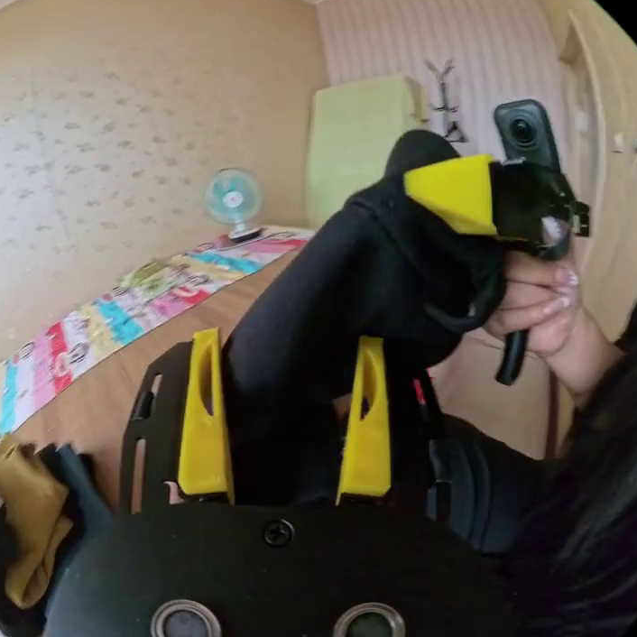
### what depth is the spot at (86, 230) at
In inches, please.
45.5 inches

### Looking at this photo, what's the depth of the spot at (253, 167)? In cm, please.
204.1 centimeters

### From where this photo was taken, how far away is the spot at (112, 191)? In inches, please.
47.9 inches

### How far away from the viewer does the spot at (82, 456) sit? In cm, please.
40.4 centimeters

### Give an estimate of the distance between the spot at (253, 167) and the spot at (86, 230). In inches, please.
58.6 inches

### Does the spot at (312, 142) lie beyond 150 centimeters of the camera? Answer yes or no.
yes

